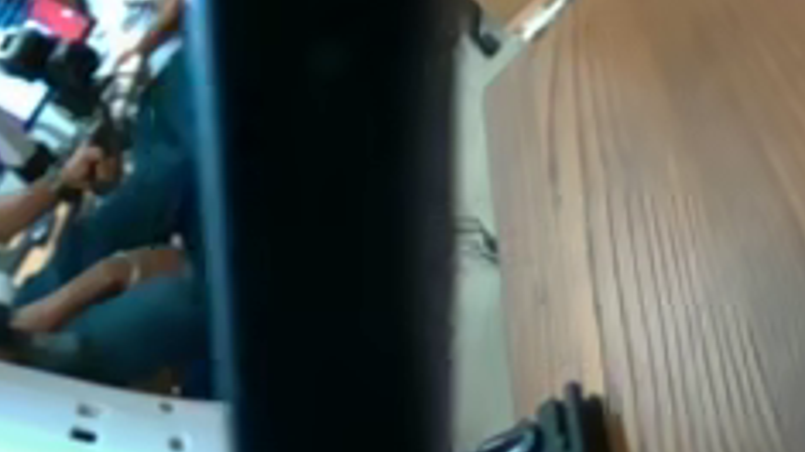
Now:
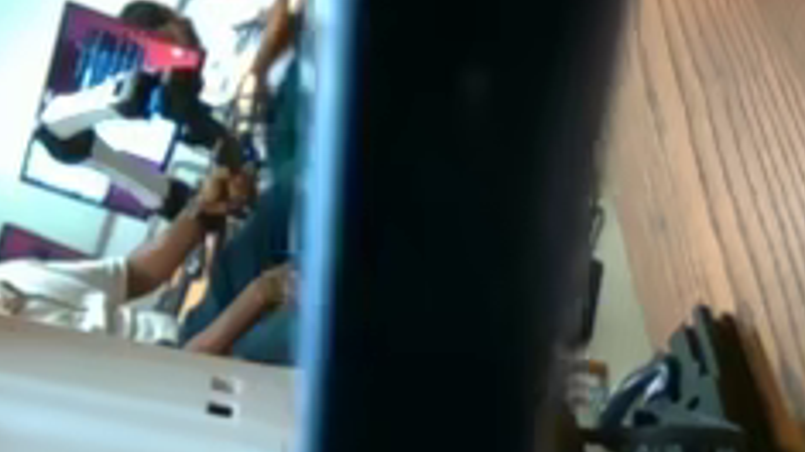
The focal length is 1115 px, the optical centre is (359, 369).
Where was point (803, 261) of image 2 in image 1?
[677, 361]
